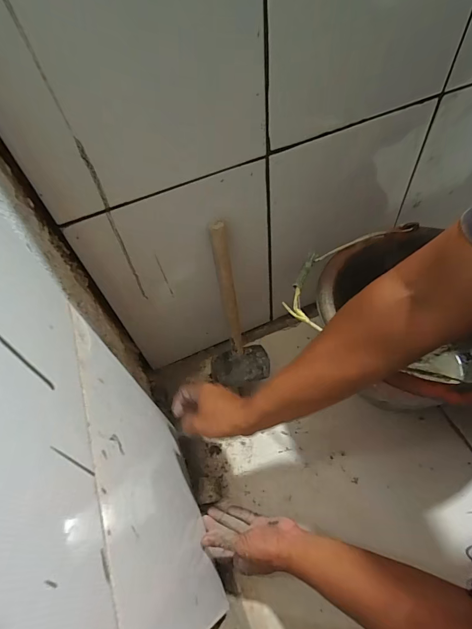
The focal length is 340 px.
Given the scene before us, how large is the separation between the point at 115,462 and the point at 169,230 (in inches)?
14.12

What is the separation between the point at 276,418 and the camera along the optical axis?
39.7cm

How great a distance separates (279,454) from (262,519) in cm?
9.8

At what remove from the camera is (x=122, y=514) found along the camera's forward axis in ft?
1.55

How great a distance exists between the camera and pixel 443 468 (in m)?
0.52

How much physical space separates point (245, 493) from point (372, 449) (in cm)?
20.9

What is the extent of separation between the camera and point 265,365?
54.1 cm

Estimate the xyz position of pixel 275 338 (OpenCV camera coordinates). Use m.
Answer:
(0.076, 0.046, 0.659)

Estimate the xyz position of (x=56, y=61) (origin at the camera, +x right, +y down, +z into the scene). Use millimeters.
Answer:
(-161, -226, 303)

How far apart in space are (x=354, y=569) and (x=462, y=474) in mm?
266

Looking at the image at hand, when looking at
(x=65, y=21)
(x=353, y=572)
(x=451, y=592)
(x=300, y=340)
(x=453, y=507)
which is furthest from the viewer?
(x=300, y=340)

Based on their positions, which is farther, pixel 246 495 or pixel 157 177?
pixel 246 495

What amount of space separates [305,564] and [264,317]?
40.4cm

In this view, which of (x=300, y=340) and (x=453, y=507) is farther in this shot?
(x=300, y=340)

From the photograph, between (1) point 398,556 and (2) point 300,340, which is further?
(2) point 300,340

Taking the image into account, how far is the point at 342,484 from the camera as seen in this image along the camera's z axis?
20.35 inches

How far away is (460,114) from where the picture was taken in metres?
0.50

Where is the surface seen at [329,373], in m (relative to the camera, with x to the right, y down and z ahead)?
(0.098, 0.062, 0.360)

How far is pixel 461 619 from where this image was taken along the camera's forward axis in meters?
0.28

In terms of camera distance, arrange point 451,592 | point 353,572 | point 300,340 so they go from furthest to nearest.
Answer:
point 300,340 > point 353,572 > point 451,592

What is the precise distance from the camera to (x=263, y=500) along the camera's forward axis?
509 millimetres

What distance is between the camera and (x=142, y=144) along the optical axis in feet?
1.28

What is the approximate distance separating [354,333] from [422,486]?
32.6cm
